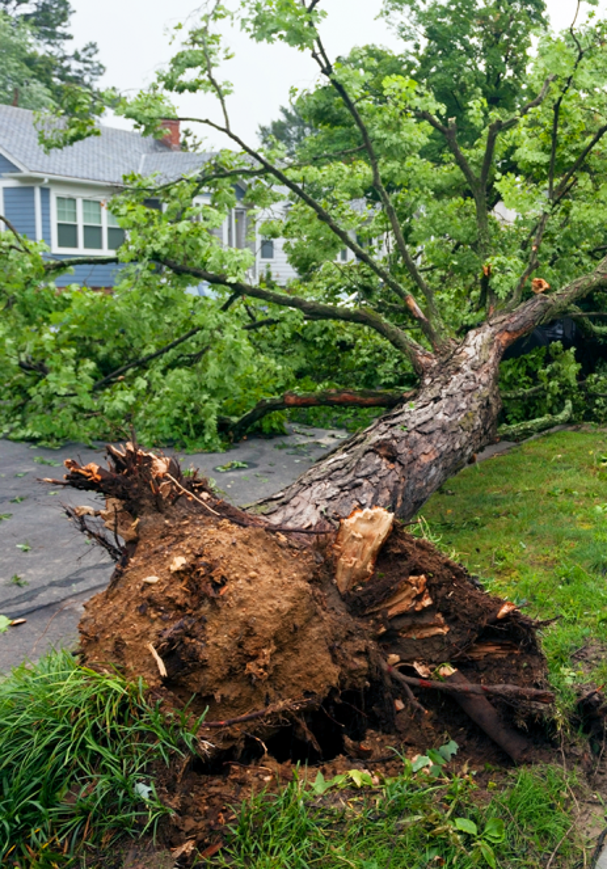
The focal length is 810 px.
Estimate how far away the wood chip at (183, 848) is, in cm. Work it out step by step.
Edge pixels: (171, 857), (195, 842)
Physical size ~ 7.8 cm
Apparent size = sqrt((195 - 171)**2 + (857 - 842)**2) = 28 px
Distance = focal length * physical size / apparent size = 810 * 7.8 / 28 = 225.6 cm
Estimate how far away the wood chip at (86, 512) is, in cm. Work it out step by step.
Edge pixels: (74, 510), (99, 511)
Physical size ~ 10.0 cm
Apparent size = sqrt((99 - 74)**2 + (511 - 510)**2) = 25 px
Distance = focal length * physical size / apparent size = 810 * 10.0 / 25 = 324.0 cm
